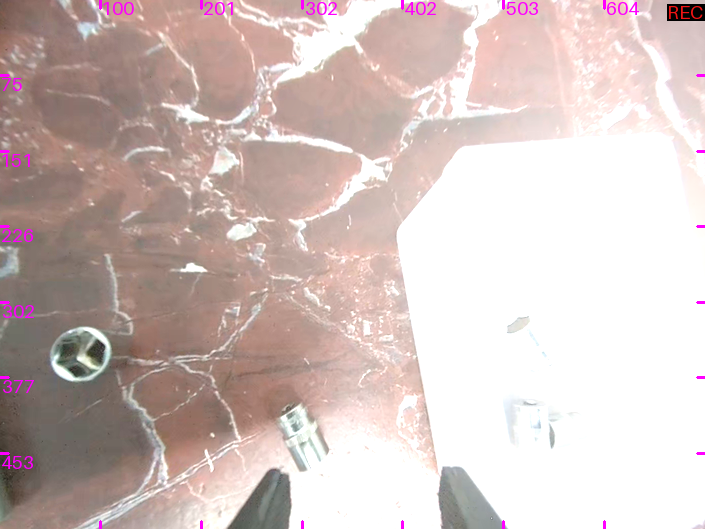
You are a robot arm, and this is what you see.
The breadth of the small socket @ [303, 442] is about seventeen millimetres.
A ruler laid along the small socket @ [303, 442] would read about thirty millimetres.
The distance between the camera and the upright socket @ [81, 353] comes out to one hundred twenty millimetres.
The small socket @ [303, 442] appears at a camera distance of one hundred sixty millimetres.
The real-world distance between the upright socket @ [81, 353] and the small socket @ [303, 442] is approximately ninety-four millimetres.
